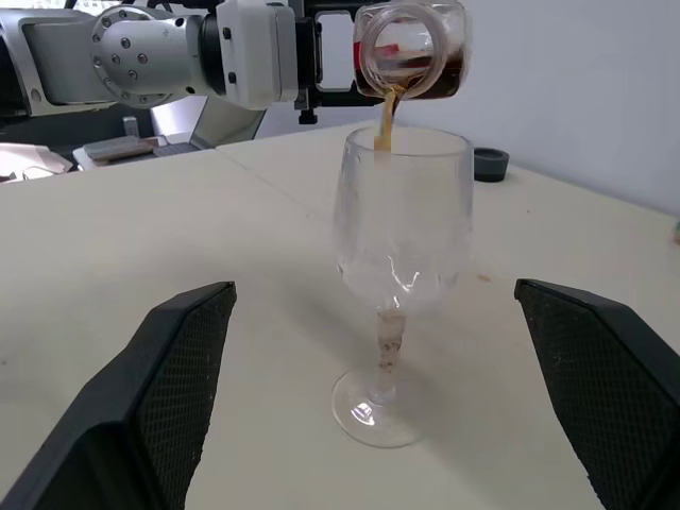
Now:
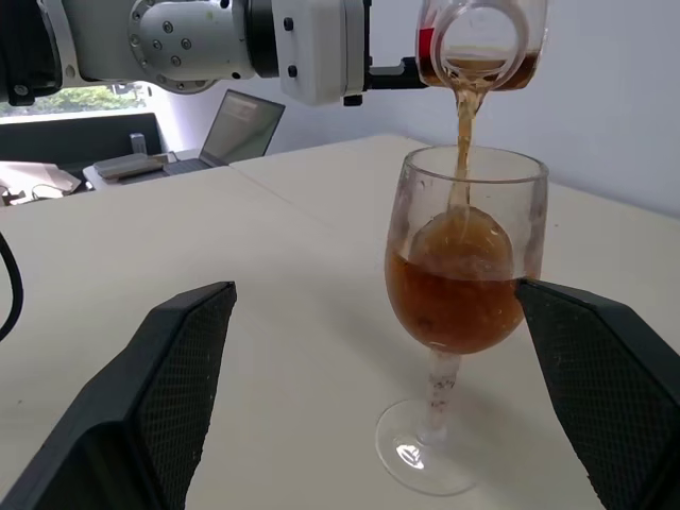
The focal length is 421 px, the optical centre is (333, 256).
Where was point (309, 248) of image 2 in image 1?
[287, 227]
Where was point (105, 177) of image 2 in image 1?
[95, 160]
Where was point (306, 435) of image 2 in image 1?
[267, 395]
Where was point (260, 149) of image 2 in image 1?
[250, 133]
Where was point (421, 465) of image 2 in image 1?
[372, 422]
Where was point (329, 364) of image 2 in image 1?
[295, 333]
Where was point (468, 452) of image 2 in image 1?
[415, 411]
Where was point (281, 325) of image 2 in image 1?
[252, 298]
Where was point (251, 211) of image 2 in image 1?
[233, 193]
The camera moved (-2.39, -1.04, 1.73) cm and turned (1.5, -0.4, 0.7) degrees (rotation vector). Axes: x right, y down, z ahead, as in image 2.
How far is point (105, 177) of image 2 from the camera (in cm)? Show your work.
Match in image 1: (95, 160)
Lens distortion: small
Corrected for the turn = (95, 160) rotated by (-1.5, 0.4, -0.7) degrees = (99, 175)
Parallax in x = 99 - 105 = -6 px, too small to triangulate
Estimated depth ≈ 98.6 cm
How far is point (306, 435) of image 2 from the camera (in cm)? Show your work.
Match in image 1: (267, 395)
Lens distortion: small
Corrected for the turn = (267, 395) rotated by (-1.5, 0.4, -0.7) degrees = (271, 408)
Parallax in x = 271 - 306 = -35 px
Pixels from centre = 271 - 333 = -62 px
Depth = (focal length · move right - pixels from centre · move ahead) / parallax = (421 · (-2.39) - (-62) · 1.73) / (-35) = (-1006.19 - (-107.26)) / (-35) = -898.93 / (-35) = 25.7 cm
